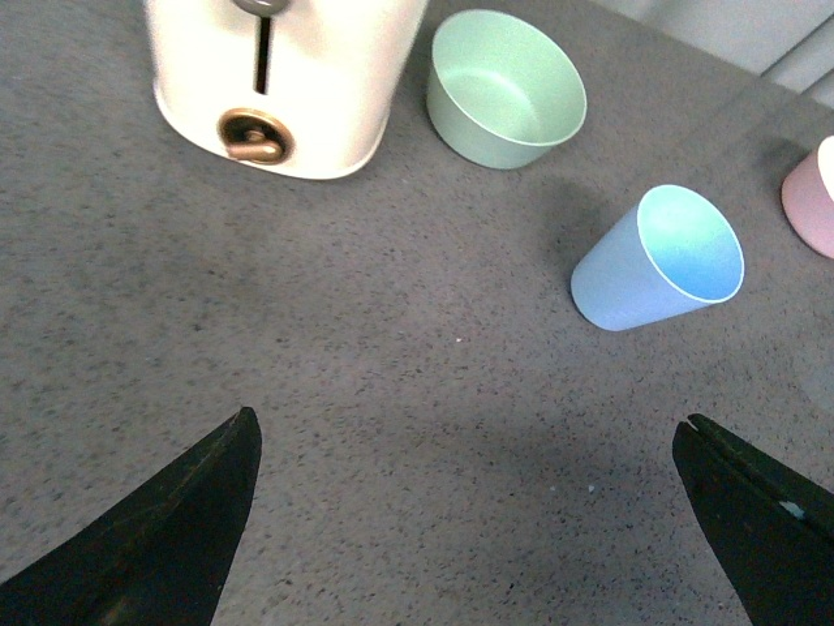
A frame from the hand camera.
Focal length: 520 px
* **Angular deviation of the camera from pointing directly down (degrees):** 31
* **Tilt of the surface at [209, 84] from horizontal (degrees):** 88
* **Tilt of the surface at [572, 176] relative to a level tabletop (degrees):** 0
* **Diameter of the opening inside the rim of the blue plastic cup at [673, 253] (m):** 0.074
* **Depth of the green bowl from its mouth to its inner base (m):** 0.044
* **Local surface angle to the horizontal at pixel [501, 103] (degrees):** 0
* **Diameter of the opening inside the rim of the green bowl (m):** 0.119
